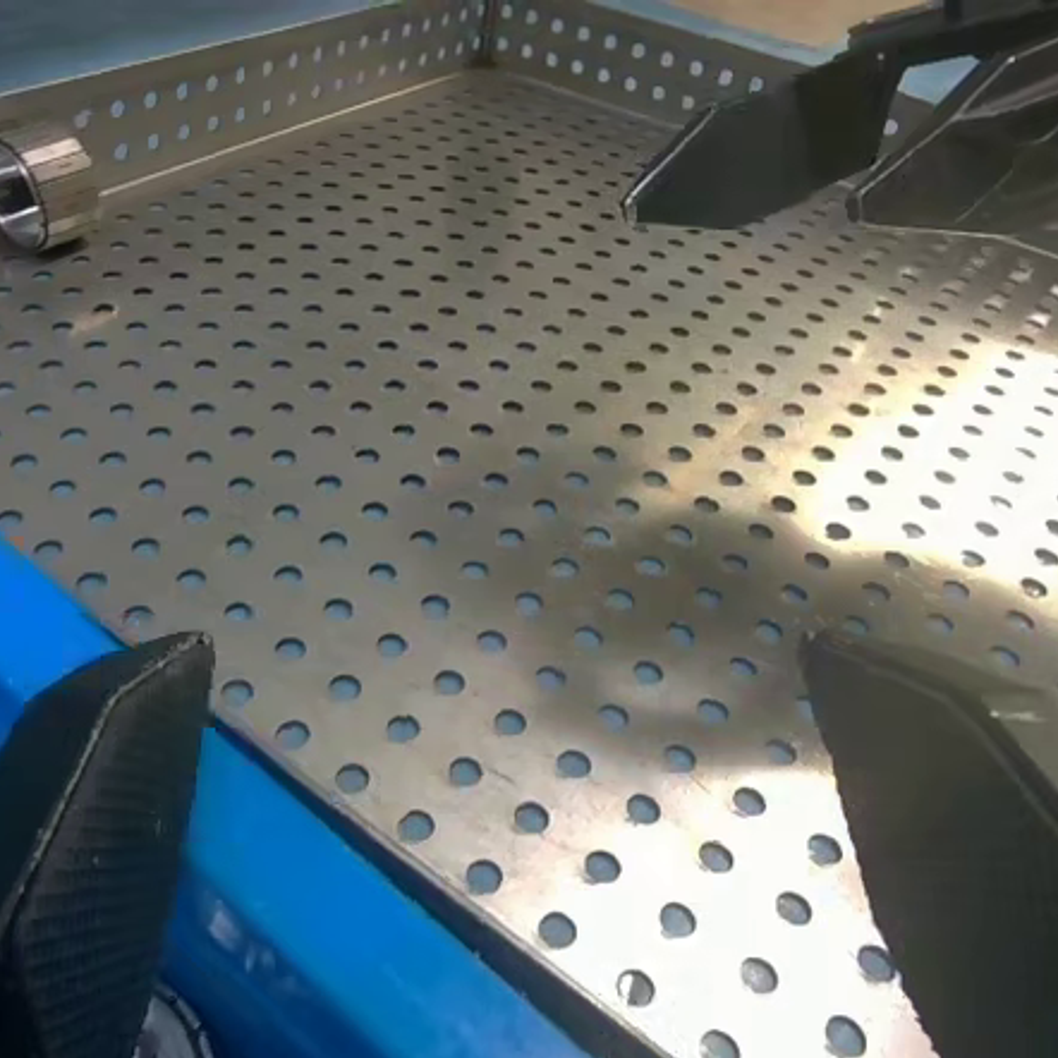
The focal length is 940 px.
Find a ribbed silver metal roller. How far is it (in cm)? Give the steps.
Location: (37, 168)
Opposite edges: (23, 127), (56, 244)
Size in the image = √((56 - 23)² + (244 - 127)²) = 122 px
True size ≈ 3.7 cm
Distance from the camera = focal length · true size / size in the image = 940 · 3.7 / 122 = 28.5 cm
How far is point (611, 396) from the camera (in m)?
0.275
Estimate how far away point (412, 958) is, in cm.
9.5
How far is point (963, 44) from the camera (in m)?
0.200
